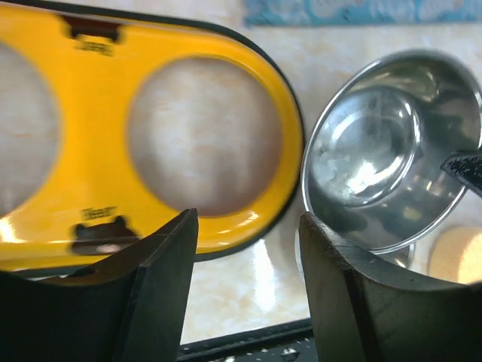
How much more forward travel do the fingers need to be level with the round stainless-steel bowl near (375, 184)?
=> 7.4 centimetres
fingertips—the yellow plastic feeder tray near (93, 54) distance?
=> 16.1 centimetres
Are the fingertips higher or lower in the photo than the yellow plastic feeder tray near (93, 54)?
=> lower
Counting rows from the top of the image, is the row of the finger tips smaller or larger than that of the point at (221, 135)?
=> larger
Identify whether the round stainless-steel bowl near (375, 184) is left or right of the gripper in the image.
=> right
